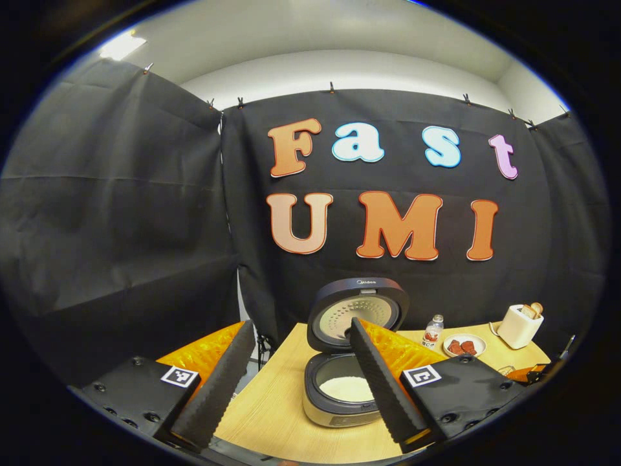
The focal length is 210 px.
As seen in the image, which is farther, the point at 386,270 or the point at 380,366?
the point at 386,270

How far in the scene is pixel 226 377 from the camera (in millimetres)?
77

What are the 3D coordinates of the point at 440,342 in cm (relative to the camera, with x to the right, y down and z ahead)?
(52.3, 48.9, 59.0)

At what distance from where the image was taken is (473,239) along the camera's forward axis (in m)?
0.677

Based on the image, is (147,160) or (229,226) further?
(229,226)

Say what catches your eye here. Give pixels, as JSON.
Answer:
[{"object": "rice cooker", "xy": [317, 404]}]

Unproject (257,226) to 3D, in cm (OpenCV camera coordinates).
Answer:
(-24.4, -3.6, 93.4)

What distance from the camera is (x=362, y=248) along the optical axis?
793mm

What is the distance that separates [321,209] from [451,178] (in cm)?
58.0

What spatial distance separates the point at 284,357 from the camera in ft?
1.965

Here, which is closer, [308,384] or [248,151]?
[308,384]

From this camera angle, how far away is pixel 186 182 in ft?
2.286

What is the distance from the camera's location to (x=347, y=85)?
770 millimetres

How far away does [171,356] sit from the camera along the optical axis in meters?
0.077

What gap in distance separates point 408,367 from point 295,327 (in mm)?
850

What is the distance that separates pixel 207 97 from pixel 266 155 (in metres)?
0.737

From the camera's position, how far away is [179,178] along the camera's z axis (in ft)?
2.163

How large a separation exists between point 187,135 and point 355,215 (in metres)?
0.818
